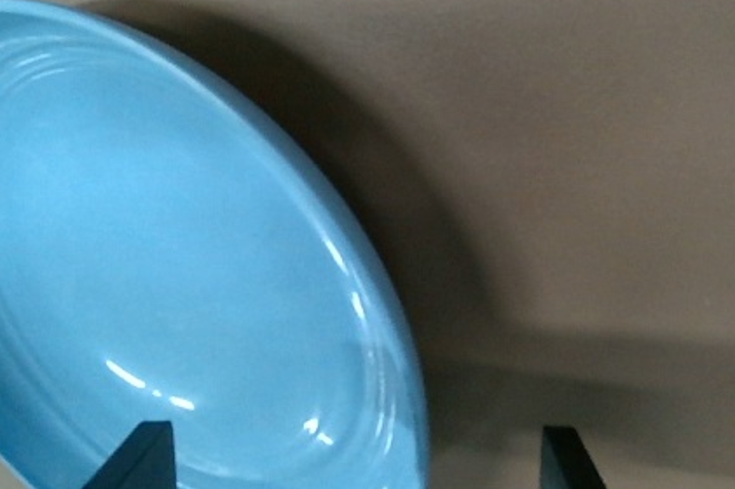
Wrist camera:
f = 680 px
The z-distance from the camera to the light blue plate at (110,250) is twenty-one centimetres.
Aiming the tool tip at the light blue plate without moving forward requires eight centimetres left and four centimetres up.
